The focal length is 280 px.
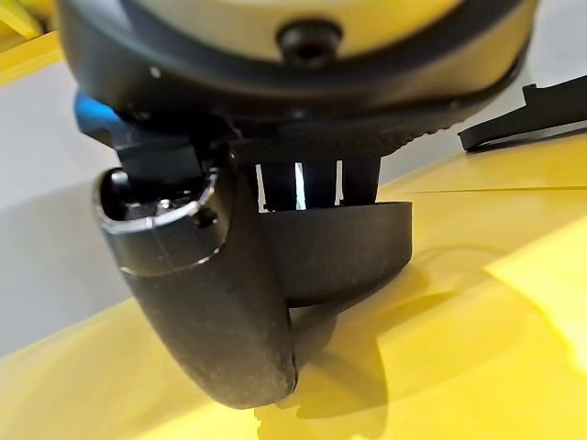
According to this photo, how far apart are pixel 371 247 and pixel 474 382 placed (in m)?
0.05

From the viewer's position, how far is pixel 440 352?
0.302 feet

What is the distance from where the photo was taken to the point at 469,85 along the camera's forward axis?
0.05 meters

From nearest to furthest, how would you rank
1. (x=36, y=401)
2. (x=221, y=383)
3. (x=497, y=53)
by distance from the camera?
(x=497, y=53) → (x=221, y=383) → (x=36, y=401)

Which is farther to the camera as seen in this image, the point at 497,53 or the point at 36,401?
the point at 36,401

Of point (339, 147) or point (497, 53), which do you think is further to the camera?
point (339, 147)

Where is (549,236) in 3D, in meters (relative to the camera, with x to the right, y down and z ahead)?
(0.114, 0.004, 0.122)

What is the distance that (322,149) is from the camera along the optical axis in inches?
3.02

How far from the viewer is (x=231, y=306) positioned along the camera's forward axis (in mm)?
60

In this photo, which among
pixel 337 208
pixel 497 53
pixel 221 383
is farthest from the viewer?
pixel 337 208

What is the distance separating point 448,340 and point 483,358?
0.01 m

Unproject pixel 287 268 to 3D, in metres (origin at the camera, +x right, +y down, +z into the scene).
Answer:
(-0.002, 0.013, 0.088)

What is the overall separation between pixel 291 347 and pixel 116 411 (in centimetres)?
12.3

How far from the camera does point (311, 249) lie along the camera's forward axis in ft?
0.29

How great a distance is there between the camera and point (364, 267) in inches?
4.12

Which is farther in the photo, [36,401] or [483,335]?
[36,401]

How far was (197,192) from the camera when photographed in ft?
0.18

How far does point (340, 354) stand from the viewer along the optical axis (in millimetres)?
109

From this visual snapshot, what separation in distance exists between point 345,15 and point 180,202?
4.3 centimetres

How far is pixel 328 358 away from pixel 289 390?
3.0cm

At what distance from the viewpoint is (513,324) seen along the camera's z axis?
9.1 cm

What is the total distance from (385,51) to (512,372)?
0.09 metres

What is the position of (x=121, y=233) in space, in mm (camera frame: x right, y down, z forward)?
(-32, 1, 51)
